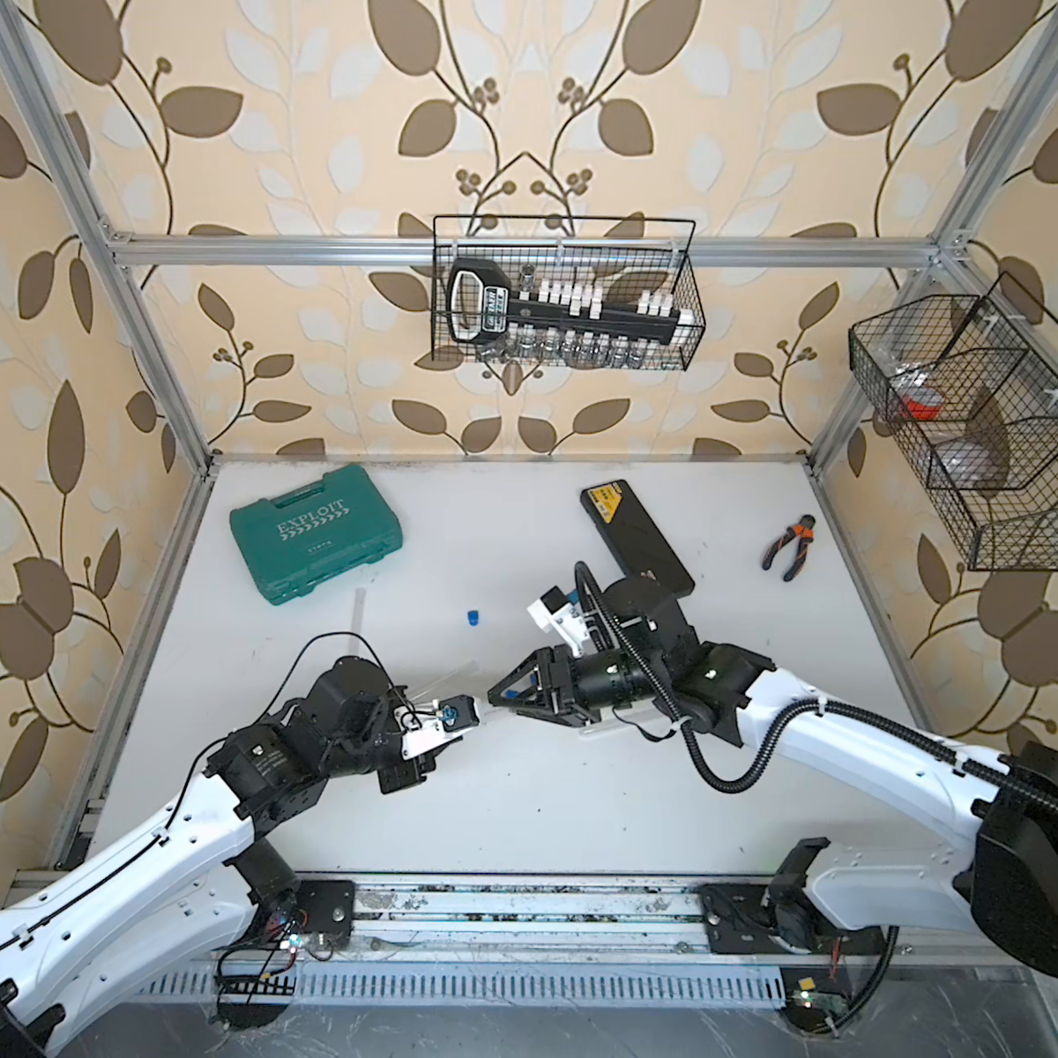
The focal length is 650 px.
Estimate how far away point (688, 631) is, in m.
0.629
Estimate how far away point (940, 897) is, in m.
0.496
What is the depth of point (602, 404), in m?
1.170
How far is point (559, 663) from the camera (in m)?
0.670
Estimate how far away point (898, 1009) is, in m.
0.699
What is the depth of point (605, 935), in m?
0.746
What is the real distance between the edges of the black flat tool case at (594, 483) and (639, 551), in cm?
14.6
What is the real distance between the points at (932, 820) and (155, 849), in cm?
56.7
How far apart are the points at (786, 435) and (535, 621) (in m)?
0.760
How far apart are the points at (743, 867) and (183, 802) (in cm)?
66.0
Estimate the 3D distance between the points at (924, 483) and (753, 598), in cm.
33.0
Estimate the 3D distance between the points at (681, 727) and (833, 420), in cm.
85.1
